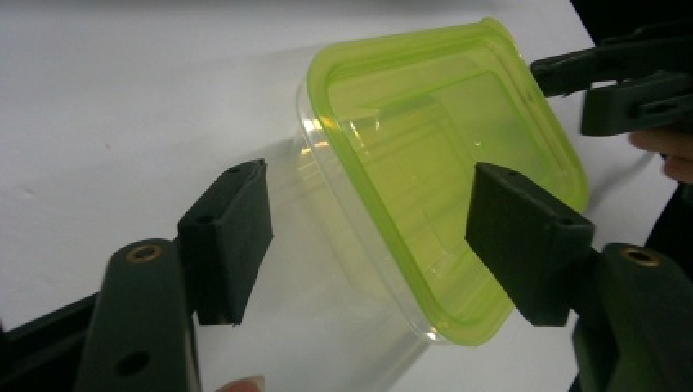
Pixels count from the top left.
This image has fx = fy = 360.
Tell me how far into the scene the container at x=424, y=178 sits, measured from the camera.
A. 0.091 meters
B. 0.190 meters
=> B
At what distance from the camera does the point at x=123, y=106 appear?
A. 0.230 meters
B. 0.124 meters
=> B
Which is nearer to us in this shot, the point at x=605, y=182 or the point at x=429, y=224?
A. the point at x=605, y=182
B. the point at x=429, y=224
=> B
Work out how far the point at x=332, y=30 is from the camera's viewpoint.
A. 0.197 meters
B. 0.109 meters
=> A
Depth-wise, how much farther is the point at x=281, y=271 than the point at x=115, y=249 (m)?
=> 0.027 meters.
